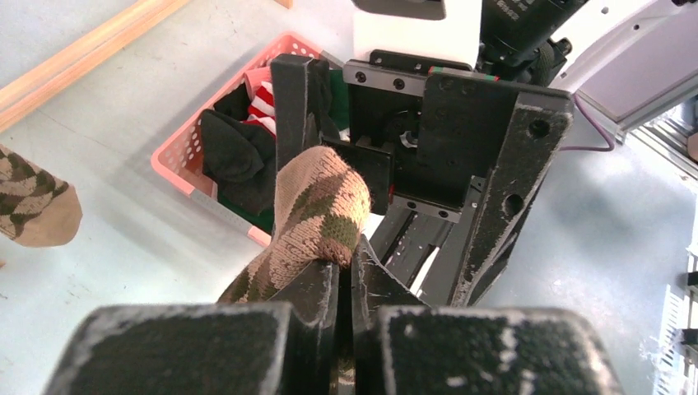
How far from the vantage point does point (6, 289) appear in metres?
0.393

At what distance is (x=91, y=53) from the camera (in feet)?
1.649

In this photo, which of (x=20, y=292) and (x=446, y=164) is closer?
(x=446, y=164)

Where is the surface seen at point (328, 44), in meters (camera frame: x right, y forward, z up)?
(-0.041, 0.655, 0.287)

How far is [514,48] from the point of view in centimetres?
19.3

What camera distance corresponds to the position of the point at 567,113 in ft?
0.429

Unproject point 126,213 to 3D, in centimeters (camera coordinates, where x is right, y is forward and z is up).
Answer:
(-29.1, 45.5, -1.9)

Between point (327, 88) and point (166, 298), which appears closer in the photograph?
point (327, 88)

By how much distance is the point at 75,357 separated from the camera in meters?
0.032

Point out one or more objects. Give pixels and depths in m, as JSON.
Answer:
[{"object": "pink basket", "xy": [183, 156], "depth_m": 0.461}, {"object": "red-and-white striped sock", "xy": [261, 97], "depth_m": 0.479}, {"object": "black sock", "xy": [234, 153], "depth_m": 0.442}]

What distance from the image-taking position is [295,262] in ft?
0.384

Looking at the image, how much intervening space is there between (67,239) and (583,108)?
947 millimetres

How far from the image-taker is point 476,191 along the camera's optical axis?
0.195 metres

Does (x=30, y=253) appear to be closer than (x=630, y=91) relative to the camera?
Yes

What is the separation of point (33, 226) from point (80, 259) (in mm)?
97

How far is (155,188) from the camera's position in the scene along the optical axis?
47.6cm

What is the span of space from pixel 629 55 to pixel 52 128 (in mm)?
994

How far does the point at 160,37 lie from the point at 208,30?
0.253ft
